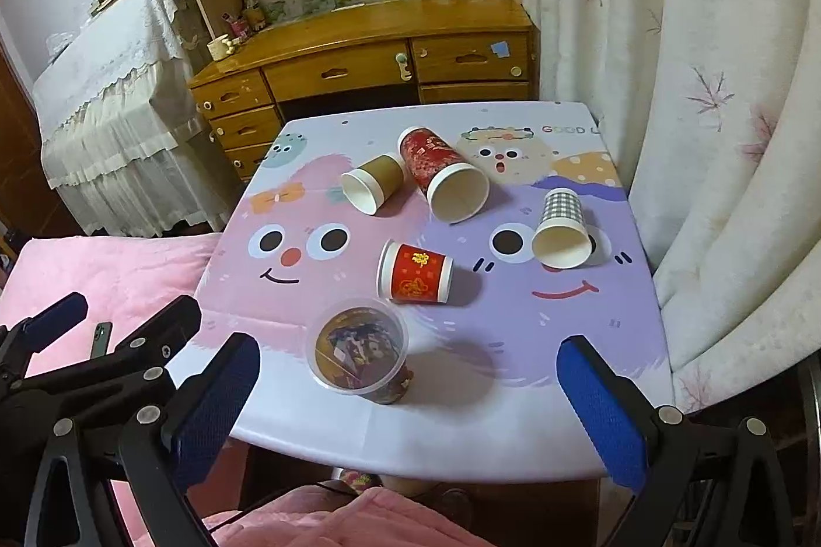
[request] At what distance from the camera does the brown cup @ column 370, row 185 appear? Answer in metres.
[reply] I'd estimate 0.503 m.
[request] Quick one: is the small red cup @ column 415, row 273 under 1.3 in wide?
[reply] nope
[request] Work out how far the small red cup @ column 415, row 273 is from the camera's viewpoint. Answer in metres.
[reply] Roughly 0.394 m.
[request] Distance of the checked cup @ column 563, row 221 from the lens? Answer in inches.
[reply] I'd estimate 15.3 in.
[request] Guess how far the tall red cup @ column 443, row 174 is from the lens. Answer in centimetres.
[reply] 45.2 cm or so.
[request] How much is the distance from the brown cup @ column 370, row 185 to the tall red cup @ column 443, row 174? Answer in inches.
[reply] The distance is about 4.3 in.
